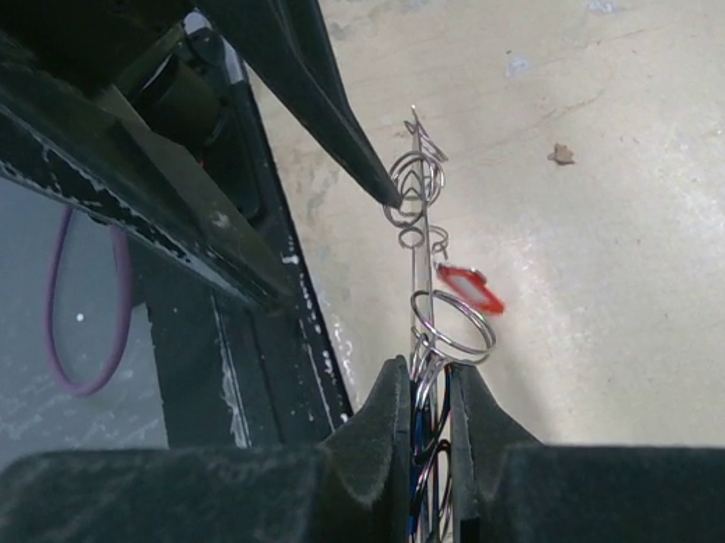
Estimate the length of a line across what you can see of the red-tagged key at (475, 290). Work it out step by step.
Actual size: about 4.4 cm
Opposite edges: (446, 264), (502, 313)
Apparent size = sqrt((502 - 446)^2 + (313 - 264)^2) = 74 px
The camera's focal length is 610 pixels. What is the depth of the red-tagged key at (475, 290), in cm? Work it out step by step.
Depth = focal length * actual size / apparent size = 610 * 4.4 / 74 = 36.3 cm
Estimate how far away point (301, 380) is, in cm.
35.6
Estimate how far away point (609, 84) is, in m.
0.380
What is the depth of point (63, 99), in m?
0.123
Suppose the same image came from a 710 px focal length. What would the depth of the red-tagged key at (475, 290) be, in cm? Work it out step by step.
Depth = focal length * actual size / apparent size = 710 * 4.4 / 74 = 42.2 cm
